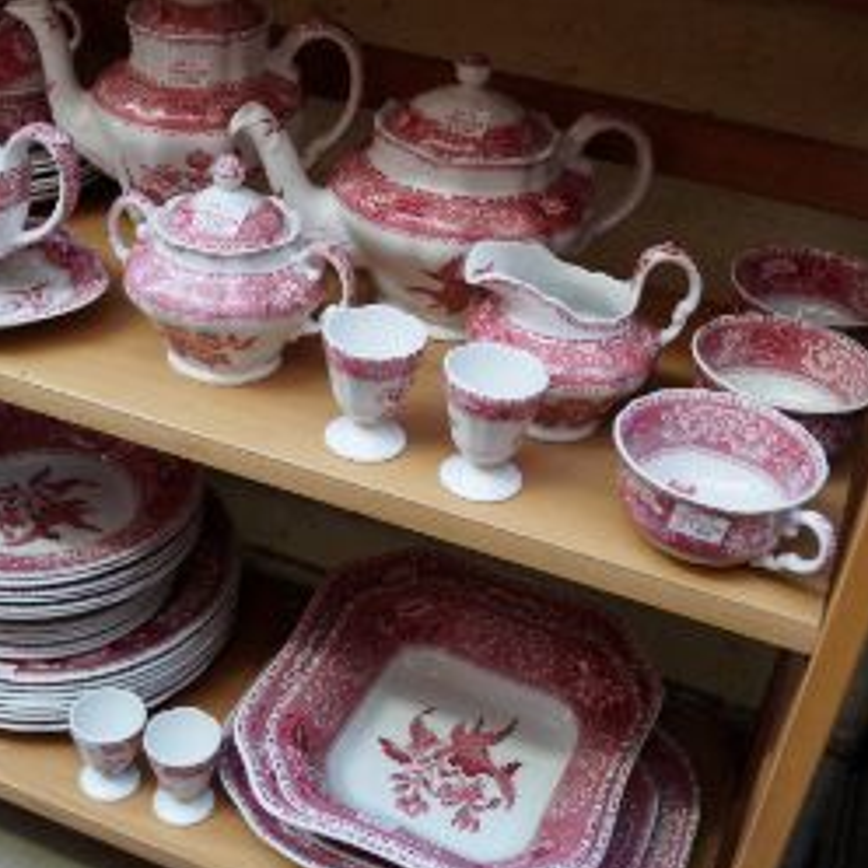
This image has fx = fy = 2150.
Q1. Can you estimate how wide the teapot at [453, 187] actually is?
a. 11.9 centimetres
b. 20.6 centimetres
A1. b

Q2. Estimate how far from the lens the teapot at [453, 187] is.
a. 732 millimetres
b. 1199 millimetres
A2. b

